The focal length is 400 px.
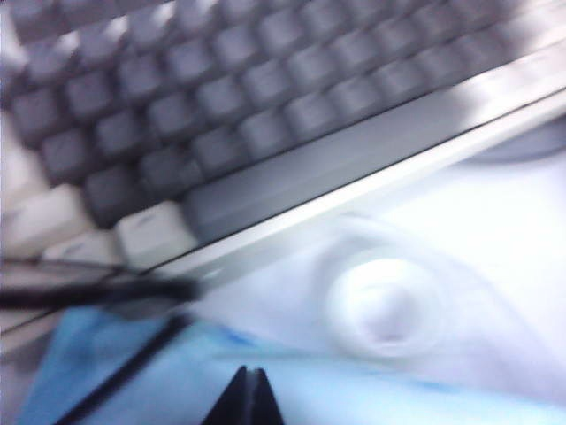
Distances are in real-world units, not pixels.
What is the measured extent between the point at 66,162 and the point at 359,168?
0.105 meters

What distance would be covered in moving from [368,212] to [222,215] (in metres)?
0.072

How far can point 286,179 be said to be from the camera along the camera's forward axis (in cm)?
14.8

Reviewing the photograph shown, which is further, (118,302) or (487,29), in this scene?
(487,29)

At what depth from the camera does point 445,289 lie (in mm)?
170

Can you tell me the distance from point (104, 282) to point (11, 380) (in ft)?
0.192

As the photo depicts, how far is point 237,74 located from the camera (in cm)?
15.5

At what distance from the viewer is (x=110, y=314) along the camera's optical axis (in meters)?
0.136

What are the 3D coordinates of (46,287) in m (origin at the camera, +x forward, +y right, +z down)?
(0.130, -0.079, 0.024)

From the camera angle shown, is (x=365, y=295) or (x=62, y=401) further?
(x=365, y=295)

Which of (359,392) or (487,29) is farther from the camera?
(487,29)

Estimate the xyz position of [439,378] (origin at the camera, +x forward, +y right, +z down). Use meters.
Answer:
(0.155, 0.058, 0.063)

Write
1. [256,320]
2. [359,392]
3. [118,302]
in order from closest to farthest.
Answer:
1. [359,392]
2. [118,302]
3. [256,320]

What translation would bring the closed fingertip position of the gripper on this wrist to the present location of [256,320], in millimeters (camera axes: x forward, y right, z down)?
(65, -4, 4)

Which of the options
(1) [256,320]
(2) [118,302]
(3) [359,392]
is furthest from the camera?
(1) [256,320]

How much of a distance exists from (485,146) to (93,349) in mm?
170

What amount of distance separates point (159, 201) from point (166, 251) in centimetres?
1.8

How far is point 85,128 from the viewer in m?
0.145

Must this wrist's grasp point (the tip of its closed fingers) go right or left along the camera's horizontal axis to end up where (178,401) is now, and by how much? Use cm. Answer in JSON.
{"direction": "left", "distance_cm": 2.5}

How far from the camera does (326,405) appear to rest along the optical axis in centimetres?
11.7

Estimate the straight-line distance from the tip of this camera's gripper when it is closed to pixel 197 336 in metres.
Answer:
0.044

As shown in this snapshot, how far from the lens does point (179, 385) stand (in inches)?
4.97

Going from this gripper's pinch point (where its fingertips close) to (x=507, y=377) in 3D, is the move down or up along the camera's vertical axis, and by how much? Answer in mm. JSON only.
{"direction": "down", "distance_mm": 26}

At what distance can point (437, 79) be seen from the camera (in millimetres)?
164

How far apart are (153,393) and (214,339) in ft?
0.078

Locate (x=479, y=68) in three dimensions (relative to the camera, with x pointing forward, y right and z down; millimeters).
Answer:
(169, 79, -61)

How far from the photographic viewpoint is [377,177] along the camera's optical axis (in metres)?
0.158
